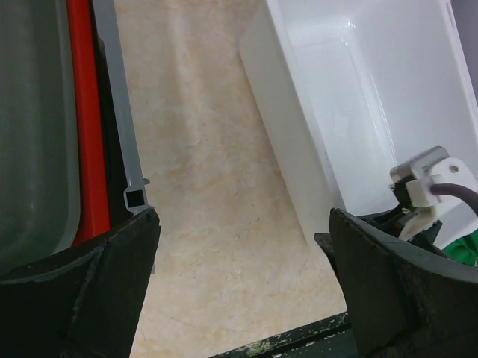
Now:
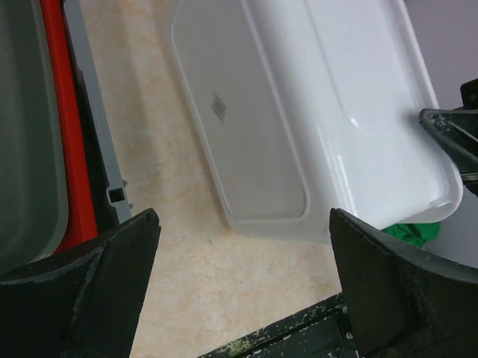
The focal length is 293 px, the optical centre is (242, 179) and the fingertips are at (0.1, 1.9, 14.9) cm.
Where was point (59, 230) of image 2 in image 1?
[71, 225]
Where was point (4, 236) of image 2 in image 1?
[14, 228]
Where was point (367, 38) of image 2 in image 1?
out of view
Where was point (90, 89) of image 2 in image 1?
[111, 66]
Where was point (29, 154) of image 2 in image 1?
[42, 136]
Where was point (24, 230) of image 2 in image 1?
[35, 225]
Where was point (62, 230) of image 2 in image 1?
[74, 224]
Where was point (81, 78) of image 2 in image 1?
[103, 48]
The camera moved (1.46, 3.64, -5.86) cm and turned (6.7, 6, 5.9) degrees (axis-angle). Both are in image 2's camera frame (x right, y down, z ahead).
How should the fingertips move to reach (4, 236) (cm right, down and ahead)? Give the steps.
In image 1: (14, 228)
Lens distortion: small
Corrected for the turn = (14, 228) rotated by (-6.7, -6, -5.9) degrees = (-40, 299)
Parallax in y = 299 - 236 = 63 px
Pixels from centre = 299 - 179 = 120 px
Depth = (focal length * move down - pixels from centre * move ahead) / parallax = (293 * 3.64 - 120 * (-5.86)) / 63 = (1066.52 - (-703.2)) / 63 = 1769.72 / 63 = 28.1 cm
Right of the camera: about -23.2 cm
Down from the camera: about 5.5 cm
Offset = (right, down, depth) - fingertips = (-23.2, 5.5, 28.1) - (0.1, 1.9, 14.9) = (-23.3, 3.6, 13.2) cm
Would the fingertips close on that exact spot? no
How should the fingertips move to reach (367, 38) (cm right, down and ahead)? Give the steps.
In image 1: out of view, so can't triangulate
Depth by eye: about 28.1 cm
Right of the camera: about 12.2 cm
Down from the camera: about -13.7 cm
Offset = (right, down, depth) - fingertips = (12.2, -13.7, 28.1) - (0.1, 1.9, 14.9) = (12.1, -15.6, 13.2) cm
Would the fingertips close on that exact spot? no
